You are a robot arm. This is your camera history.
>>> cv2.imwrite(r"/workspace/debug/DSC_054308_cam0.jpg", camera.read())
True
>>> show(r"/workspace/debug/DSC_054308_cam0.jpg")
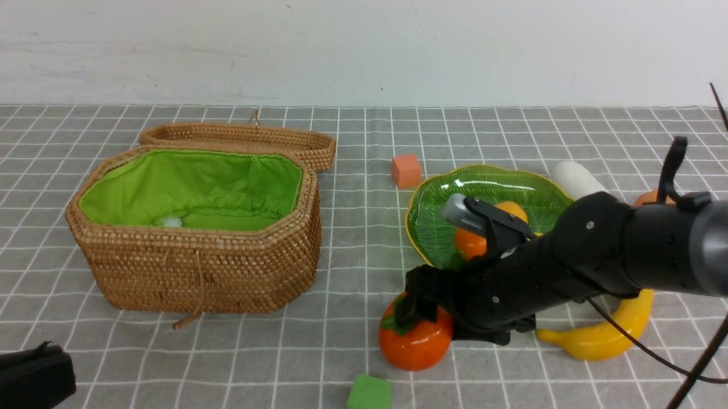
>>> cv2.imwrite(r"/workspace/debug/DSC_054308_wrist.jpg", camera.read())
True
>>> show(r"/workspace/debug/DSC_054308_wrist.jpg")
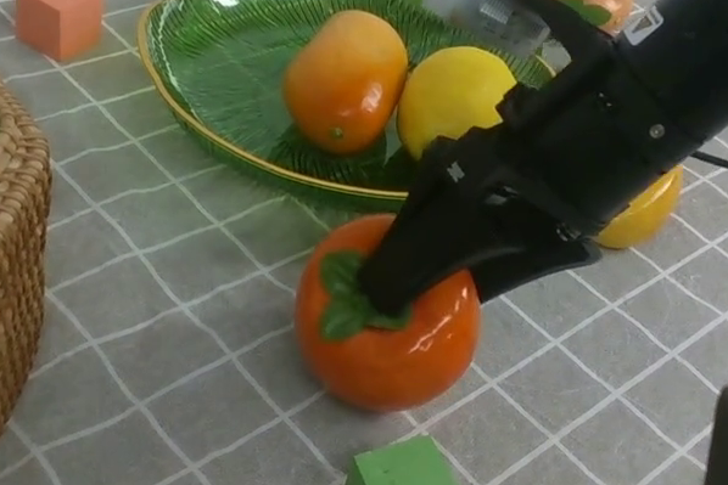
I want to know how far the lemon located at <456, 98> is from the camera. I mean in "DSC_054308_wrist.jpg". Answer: That's 61.1 cm.
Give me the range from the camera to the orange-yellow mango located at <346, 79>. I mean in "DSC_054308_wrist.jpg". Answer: 61.9 cm from the camera.
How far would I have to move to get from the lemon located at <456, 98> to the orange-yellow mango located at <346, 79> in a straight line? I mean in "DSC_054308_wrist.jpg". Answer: Roughly 6.3 cm in a straight line.
